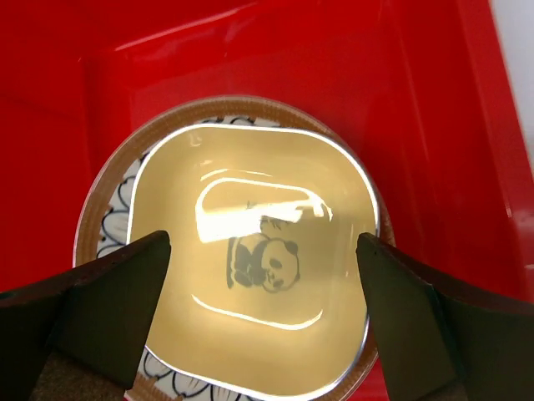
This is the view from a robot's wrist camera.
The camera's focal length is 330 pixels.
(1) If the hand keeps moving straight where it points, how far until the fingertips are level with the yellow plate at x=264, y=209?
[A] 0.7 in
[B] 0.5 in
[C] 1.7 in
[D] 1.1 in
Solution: C
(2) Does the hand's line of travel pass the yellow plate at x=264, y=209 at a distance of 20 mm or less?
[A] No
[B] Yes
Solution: A
